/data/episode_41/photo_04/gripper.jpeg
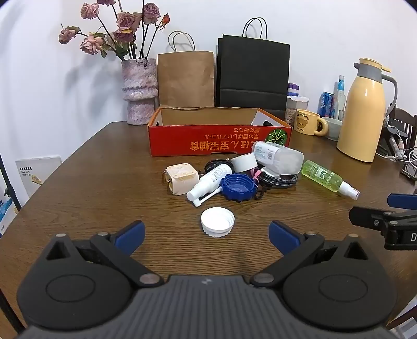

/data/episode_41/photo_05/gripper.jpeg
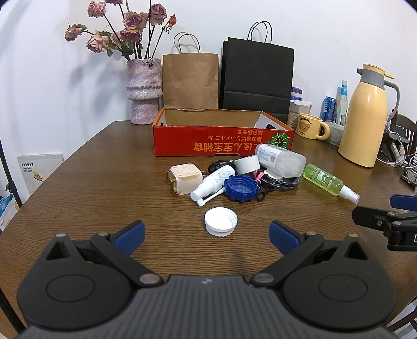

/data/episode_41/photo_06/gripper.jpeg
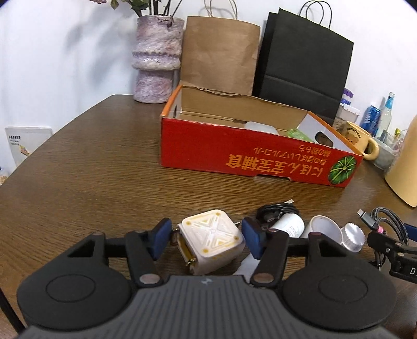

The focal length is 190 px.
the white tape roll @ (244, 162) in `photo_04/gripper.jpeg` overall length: 4.3 centimeters
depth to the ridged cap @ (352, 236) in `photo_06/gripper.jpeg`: 16.7 centimeters
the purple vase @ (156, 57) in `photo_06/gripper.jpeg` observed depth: 39.9 centimeters
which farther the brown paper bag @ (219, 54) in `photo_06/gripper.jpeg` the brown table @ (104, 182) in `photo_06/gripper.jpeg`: the brown paper bag
